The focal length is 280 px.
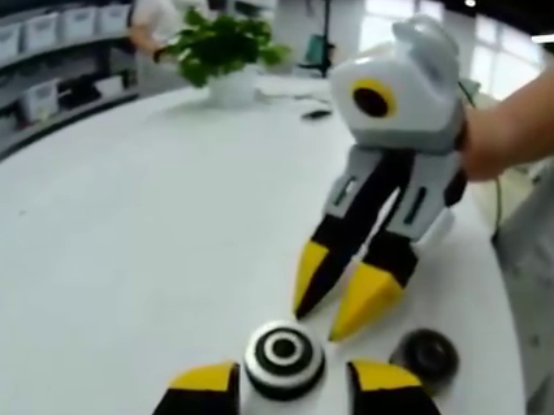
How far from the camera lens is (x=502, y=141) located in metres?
0.155

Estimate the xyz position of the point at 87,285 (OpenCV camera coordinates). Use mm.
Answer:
(-156, 59, 181)

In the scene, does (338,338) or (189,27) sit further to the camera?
(189,27)

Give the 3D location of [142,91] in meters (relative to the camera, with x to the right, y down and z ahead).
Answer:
(-1.175, -1.037, 2.071)

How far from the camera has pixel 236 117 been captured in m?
0.645

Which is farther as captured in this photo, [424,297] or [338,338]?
[424,297]

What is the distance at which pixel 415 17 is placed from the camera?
0.121 meters

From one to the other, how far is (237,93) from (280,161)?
456 millimetres

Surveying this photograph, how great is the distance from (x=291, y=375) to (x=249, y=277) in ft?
0.302

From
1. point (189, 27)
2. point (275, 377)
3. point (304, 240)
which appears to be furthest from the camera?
point (189, 27)

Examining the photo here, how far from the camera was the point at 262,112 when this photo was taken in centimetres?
69.1

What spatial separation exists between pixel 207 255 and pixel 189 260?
0.62 inches

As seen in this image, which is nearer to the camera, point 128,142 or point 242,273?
point 242,273

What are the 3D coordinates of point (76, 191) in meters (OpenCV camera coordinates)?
(-0.290, -0.030, 0.323)

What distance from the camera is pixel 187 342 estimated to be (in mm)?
148

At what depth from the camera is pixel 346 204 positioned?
0.581 feet

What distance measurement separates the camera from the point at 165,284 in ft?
0.621

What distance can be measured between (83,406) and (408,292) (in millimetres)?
238

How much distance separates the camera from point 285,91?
3.302 ft

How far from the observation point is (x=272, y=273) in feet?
0.668

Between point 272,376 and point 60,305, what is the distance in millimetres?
178

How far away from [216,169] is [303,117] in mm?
334

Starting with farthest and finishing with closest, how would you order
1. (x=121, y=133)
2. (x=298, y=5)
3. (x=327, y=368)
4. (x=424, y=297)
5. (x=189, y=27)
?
1. (x=298, y=5)
2. (x=189, y=27)
3. (x=121, y=133)
4. (x=424, y=297)
5. (x=327, y=368)
